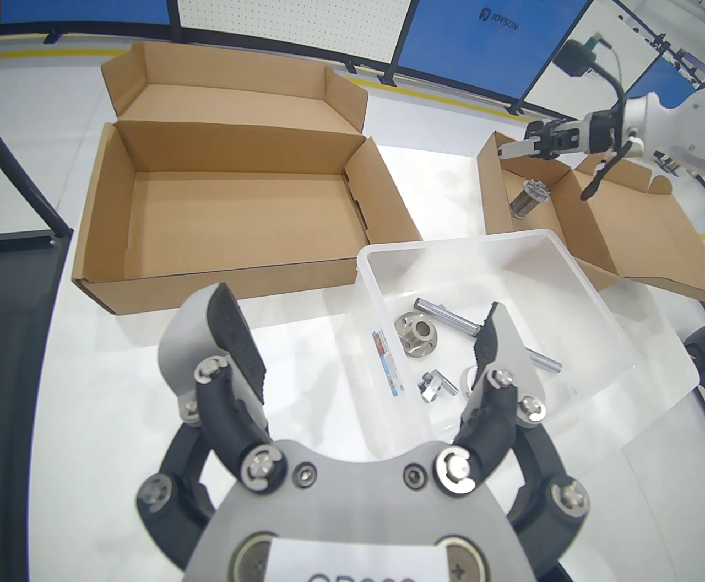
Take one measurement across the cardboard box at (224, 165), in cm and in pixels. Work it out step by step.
Real size ≈ 33.2 cm
Endpoints: (90, 183), (375, 145)
Apparent size = sqrt((375 - 90)^2 + (183 - 145)^2) = 288 px
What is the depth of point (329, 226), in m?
0.374
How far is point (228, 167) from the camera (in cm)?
36.6
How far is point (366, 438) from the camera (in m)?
0.259
